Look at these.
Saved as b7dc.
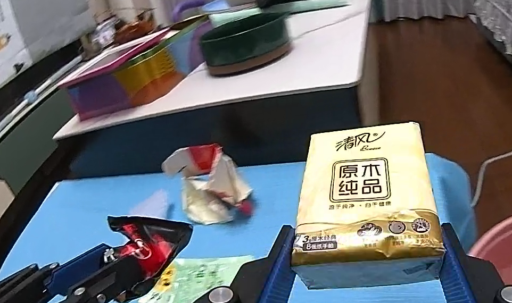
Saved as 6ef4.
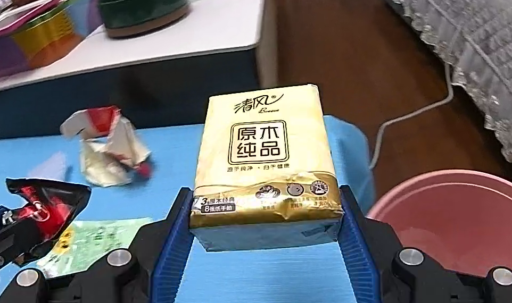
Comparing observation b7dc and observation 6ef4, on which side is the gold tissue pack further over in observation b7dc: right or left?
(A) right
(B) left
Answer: A
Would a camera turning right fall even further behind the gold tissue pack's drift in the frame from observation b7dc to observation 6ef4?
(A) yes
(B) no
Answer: A
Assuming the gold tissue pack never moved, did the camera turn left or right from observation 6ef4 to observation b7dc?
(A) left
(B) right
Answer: A
